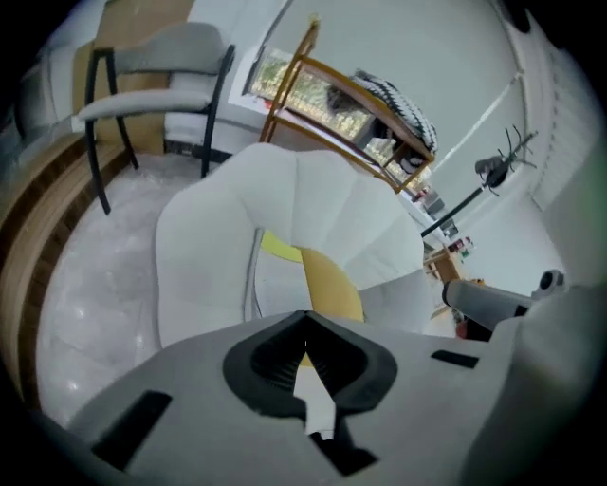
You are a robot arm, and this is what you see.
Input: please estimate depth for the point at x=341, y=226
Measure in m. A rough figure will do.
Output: about 0.53 meters
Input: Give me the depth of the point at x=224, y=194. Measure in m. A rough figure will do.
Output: about 0.26 meters
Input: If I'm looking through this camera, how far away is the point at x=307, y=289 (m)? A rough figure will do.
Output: about 0.40 meters
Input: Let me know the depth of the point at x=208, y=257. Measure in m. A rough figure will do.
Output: about 0.22 meters
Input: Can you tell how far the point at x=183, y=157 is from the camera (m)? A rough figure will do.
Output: about 0.66 meters
